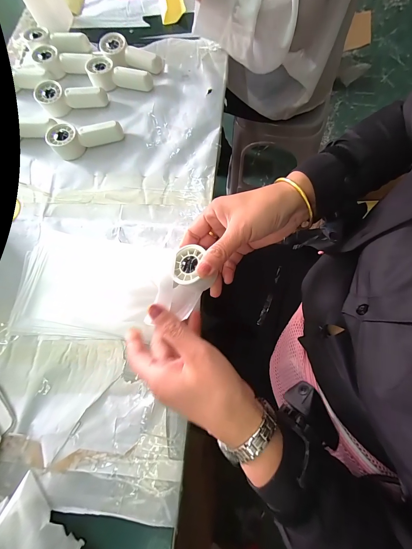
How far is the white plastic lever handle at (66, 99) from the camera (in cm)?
44.3
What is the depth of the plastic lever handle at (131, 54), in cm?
46.4
